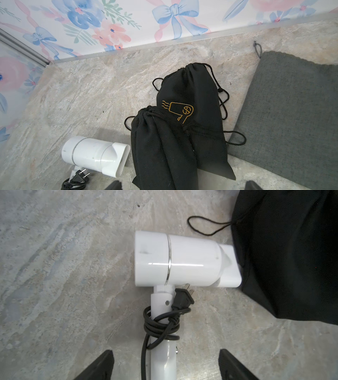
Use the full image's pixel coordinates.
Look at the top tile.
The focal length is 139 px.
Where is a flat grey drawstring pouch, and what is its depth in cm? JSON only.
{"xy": [306, 122], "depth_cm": 27.4}
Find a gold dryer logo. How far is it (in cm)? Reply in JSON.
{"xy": [186, 110], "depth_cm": 29.3}
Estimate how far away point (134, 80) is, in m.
0.47
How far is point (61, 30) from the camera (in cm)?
48.7
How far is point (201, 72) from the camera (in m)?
0.30
